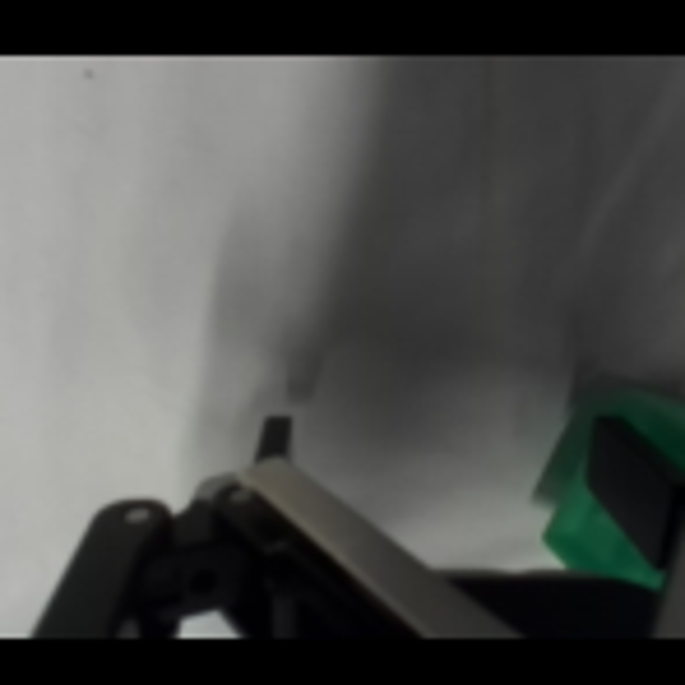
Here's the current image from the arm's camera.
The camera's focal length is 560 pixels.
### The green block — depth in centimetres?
15.8

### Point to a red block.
not in view

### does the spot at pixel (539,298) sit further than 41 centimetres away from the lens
nope

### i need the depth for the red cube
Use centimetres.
not found

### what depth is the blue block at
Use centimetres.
not in frame

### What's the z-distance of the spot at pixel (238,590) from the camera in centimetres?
10.3

